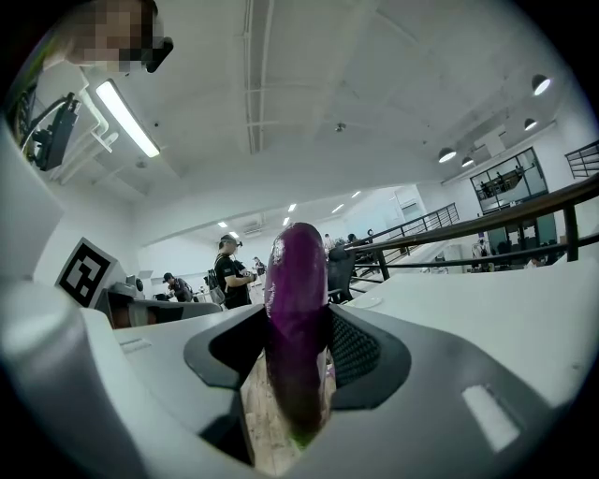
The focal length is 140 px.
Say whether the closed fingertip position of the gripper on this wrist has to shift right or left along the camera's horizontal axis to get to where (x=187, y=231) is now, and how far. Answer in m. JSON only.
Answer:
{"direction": "left", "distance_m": 2.166}

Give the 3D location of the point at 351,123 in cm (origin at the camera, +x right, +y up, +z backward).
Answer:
(105.7, 232.1, -232.4)

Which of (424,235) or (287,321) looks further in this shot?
(424,235)

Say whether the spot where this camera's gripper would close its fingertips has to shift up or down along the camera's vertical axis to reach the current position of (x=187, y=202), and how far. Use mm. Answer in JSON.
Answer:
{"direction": "up", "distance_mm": 730}

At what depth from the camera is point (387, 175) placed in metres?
3.400

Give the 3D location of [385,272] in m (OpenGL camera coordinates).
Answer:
(0.842, -0.347, -1.245)

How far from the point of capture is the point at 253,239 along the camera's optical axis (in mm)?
5319

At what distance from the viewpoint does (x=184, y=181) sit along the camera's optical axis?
2280 mm

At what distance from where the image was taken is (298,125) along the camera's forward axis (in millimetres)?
2415

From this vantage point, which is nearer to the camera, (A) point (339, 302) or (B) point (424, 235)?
(B) point (424, 235)

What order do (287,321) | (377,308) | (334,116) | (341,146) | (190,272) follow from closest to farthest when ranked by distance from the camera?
(287,321) < (377,308) < (334,116) < (341,146) < (190,272)

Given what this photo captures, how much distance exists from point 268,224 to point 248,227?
30.54 inches

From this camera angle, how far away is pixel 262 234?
540.5cm

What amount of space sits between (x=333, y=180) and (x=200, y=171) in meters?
2.839

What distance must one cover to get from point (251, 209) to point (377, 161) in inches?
137.26

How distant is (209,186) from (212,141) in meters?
0.850

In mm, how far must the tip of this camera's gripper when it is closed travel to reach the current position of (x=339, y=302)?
1339

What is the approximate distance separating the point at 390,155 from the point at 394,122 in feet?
3.631

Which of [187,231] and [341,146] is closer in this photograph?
[187,231]

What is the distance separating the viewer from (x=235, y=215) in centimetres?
245.5

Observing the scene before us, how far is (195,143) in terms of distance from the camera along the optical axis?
188.4 cm

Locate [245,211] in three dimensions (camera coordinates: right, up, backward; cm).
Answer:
(-99.4, 47.3, -248.4)

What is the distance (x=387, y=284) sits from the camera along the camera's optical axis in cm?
83.6

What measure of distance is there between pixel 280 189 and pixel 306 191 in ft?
1.777

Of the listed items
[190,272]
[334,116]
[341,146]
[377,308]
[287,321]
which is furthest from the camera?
[190,272]

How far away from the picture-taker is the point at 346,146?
3062 millimetres

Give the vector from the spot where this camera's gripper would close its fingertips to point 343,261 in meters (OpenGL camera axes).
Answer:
(0.546, -0.239, -1.552)
